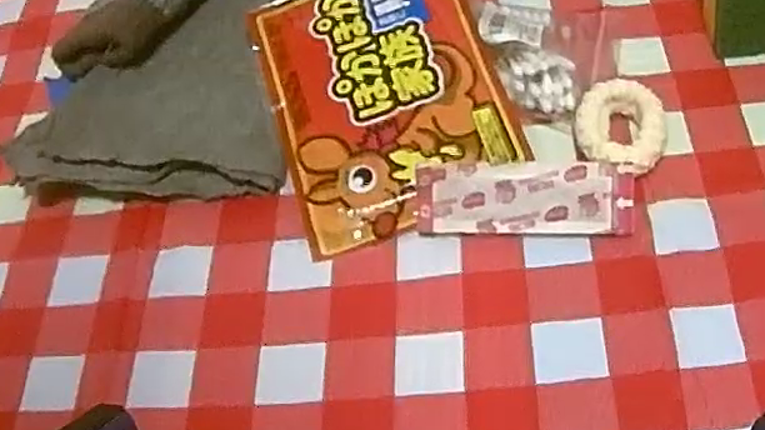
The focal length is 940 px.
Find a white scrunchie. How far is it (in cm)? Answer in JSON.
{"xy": [621, 121], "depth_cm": 43.1}
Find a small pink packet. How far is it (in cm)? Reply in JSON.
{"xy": [528, 199], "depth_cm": 38.8}
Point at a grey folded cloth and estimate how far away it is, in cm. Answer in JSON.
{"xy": [171, 103], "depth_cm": 43.9}
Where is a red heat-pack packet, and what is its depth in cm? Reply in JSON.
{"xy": [384, 90], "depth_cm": 43.1}
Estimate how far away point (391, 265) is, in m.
0.397
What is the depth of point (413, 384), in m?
0.358
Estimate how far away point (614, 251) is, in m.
0.385
